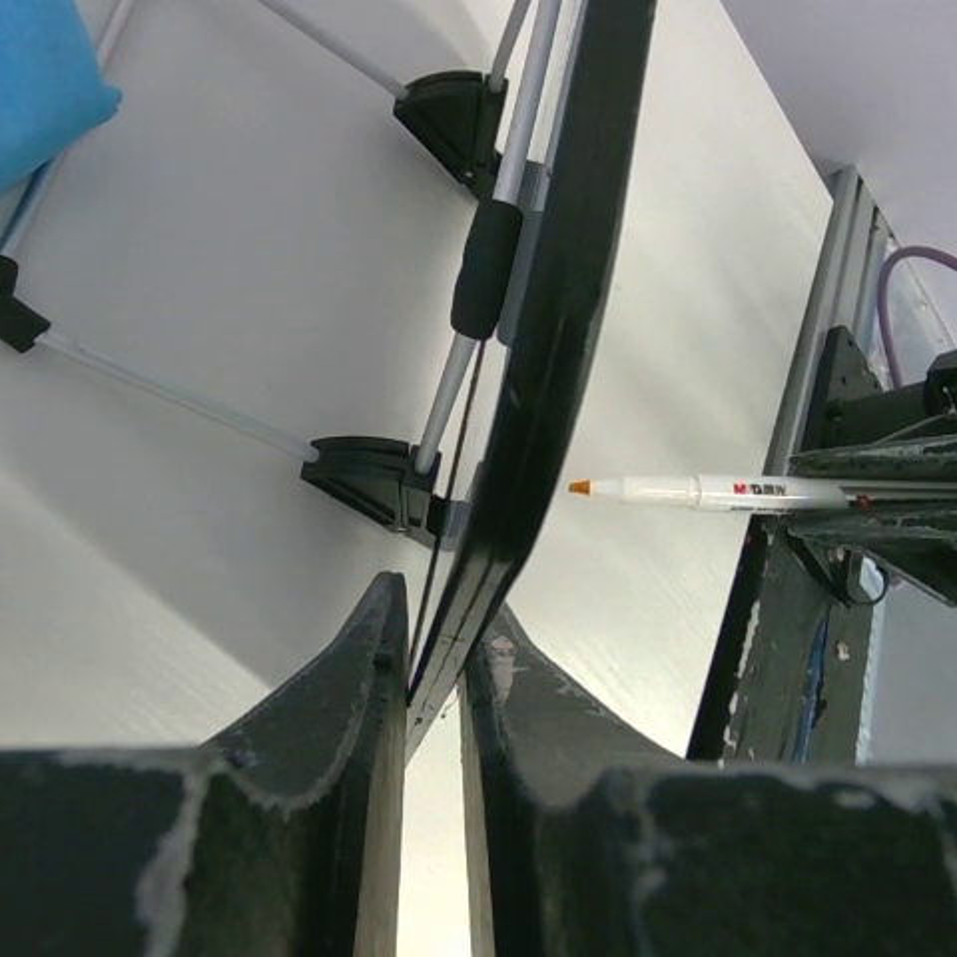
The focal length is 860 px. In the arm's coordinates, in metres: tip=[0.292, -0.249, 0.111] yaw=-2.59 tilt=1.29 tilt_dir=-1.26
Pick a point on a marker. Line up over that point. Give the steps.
Marker: at (732, 489)
Spot straight below the gripper: (178, 652)
Offset right in the image ≈ 0.101 m
Offset up in the image ≈ 0.039 m
Image right, in the arm's axes = (cos(yaw), sin(yaw)) = (cos(-2.59), sin(-2.59)) = (-0.852, -0.524)
Image up, in the arm's axes = (-sin(yaw), cos(yaw)) = (0.524, -0.852)
Move = offset right * image right + offset up * image up = 0.101 * (-0.852, -0.524) + 0.039 * (0.524, -0.852) = (-0.066, -0.086) m
Goal = tip + move = (0.292, -0.249) + (-0.066, -0.086) = (0.226, -0.335) m
Distance to move = sqrt((-0.066)^2 + (-0.086)^2) = 0.108 m
Lined up to begin with (within 0.02 m)? 0.108 >= 0.02, so no
